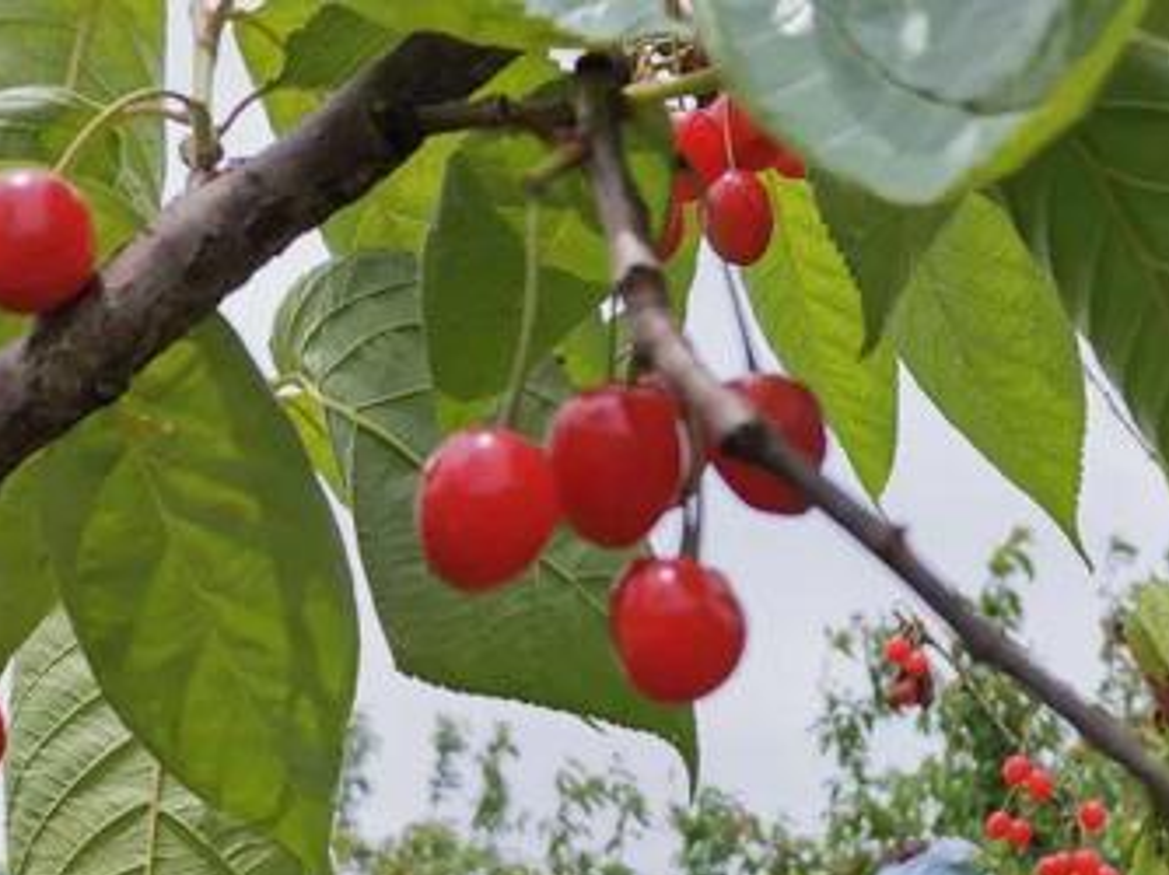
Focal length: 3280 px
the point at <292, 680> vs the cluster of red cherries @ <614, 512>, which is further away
The point at <292, 680>
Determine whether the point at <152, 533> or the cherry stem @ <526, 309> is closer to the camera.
The cherry stem @ <526, 309>
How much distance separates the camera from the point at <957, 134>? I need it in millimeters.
Around 345 mm
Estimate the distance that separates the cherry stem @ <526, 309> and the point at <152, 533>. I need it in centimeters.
Around 11.2 cm
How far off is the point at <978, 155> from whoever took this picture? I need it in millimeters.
Around 342 mm
